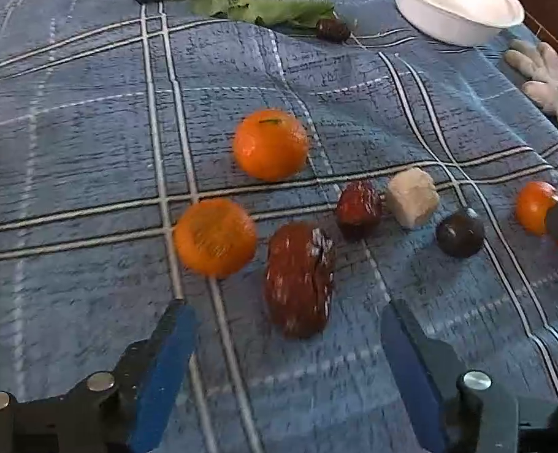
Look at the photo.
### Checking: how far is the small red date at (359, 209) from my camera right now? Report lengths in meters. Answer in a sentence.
The small red date at (359, 209) has a depth from the camera of 0.165 m.

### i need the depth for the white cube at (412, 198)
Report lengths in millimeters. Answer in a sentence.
Looking through the camera, the white cube at (412, 198) is about 164 mm away.

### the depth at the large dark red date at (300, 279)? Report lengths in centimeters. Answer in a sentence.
The estimated depth of the large dark red date at (300, 279) from the camera is 13.4 cm.

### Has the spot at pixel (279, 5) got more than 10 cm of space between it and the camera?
yes

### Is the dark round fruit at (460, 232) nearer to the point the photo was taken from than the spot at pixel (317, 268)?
no

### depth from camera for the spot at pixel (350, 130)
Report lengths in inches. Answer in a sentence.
In camera coordinates, the spot at pixel (350, 130) has a depth of 8.1 in.

